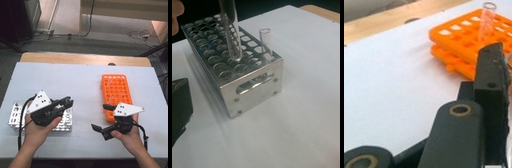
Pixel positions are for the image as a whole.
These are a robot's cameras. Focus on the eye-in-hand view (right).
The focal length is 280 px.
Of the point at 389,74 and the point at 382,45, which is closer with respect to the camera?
the point at 389,74

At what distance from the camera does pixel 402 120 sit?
13.40 inches

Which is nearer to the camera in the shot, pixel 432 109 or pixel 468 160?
pixel 468 160

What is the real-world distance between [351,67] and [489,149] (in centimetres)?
36.1

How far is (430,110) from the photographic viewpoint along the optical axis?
0.351 metres

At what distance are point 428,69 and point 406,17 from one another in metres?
0.206

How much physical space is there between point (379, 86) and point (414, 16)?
0.244m

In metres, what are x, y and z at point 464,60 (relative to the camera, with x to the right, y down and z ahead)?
(0.048, -0.031, 0.367)

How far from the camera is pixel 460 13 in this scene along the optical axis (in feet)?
1.807

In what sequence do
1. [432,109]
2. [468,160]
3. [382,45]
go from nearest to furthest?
[468,160]
[432,109]
[382,45]

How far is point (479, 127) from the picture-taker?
68mm

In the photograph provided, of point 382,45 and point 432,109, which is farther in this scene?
point 382,45

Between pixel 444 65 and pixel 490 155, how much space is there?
0.338 metres

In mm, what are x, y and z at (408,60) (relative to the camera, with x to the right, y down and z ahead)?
(-27, -36, 433)

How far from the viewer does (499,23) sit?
419mm

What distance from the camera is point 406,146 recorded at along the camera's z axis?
312 mm

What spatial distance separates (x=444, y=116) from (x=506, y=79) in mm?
25

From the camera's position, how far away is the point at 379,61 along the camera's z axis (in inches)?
17.05

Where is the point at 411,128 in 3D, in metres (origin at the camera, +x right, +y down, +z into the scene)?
(-0.016, 0.049, 0.330)

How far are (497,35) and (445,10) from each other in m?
0.201

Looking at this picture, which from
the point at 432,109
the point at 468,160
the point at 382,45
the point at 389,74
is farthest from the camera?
the point at 382,45

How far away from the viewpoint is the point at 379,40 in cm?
47.7

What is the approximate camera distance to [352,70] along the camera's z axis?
417 mm
